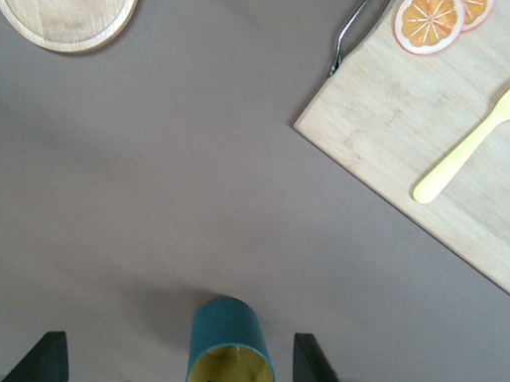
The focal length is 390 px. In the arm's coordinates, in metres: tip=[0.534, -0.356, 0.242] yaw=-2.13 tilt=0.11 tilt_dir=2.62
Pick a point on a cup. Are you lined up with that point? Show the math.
Cup: at (228, 356)
Where the gripper would land: (193, 221)
Gap right in the picture ~ 0.033 m
Gap up in the picture ~ -0.130 m
Picture right, in the arm's axes = (cos(yaw), sin(yaw)) = (cos(-2.13), sin(-2.13)) = (-0.531, -0.848)
Picture up, in the arm's axes = (-sin(yaw), cos(yaw)) = (0.848, -0.531)
Move = gap right * picture right + gap up * picture up = 0.033 * (-0.531, -0.848) + (-0.130) * (0.848, -0.531) = (-0.128, 0.041) m
Goal = tip + move = (0.534, -0.356) + (-0.128, 0.041) = (0.406, -0.315) m
Length of the move = sqrt((-0.128)**2 + 0.041**2) = 0.134 m
Lined up (within 0.02 m)? 0.134 >= 0.02, so no
